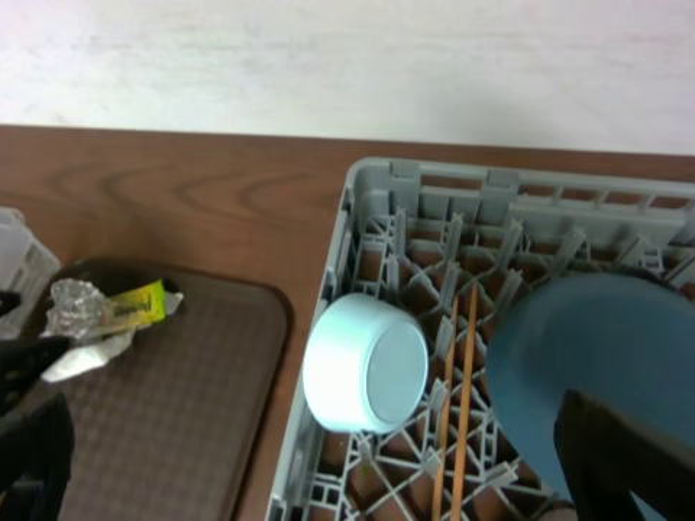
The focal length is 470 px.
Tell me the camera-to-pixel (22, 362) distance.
35.8cm.
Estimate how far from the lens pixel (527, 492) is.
40.4cm.
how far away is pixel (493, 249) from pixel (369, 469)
25.7cm.
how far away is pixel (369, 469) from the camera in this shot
42.5cm.
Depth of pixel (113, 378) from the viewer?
48.8cm.
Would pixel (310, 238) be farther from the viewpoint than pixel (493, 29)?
Yes.
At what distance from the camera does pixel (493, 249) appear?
51.4cm.
